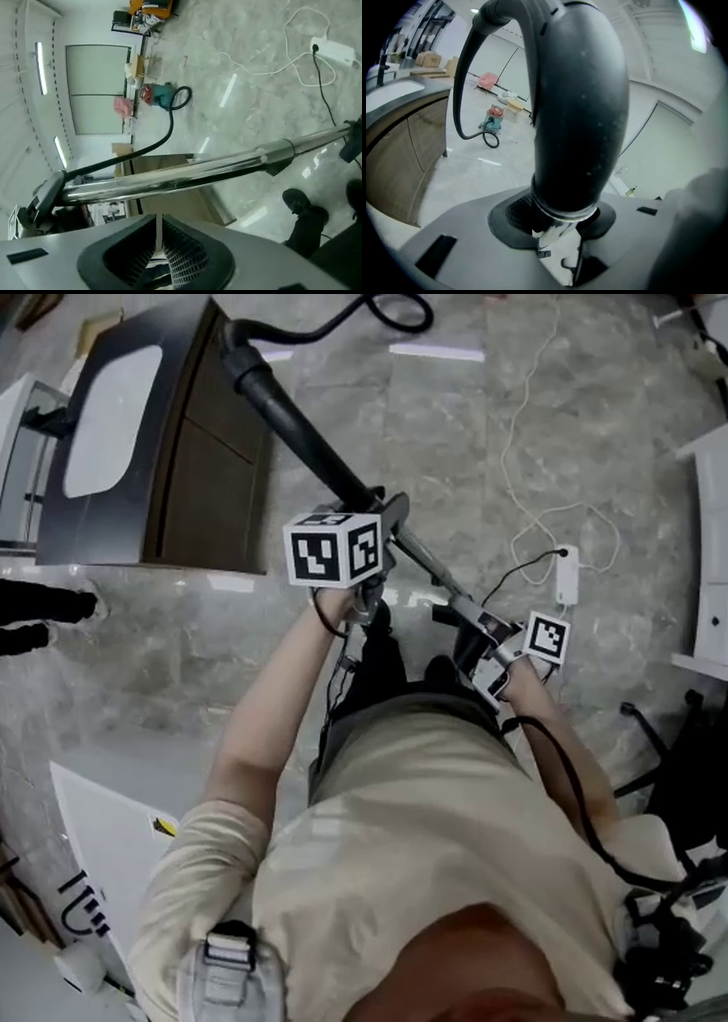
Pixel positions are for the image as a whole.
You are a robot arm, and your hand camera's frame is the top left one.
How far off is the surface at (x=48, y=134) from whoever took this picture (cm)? 240.0 centimetres.
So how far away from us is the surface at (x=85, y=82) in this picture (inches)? 129.4 inches.
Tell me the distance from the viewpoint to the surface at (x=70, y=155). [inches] 161.6 inches.
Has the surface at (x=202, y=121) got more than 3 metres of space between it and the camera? No.
